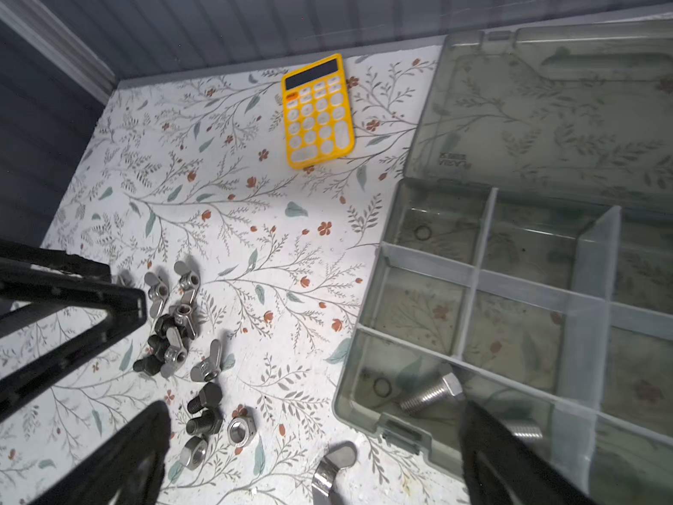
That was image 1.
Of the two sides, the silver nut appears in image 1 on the left.
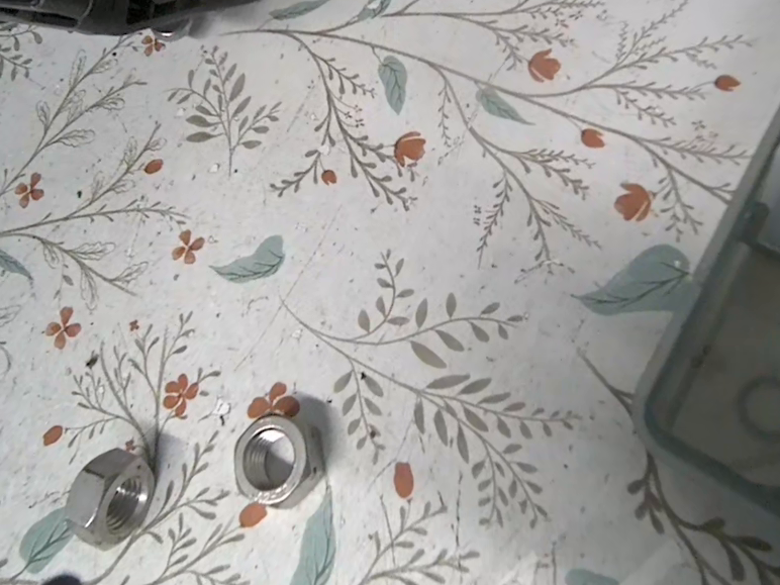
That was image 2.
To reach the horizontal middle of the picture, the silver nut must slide right.
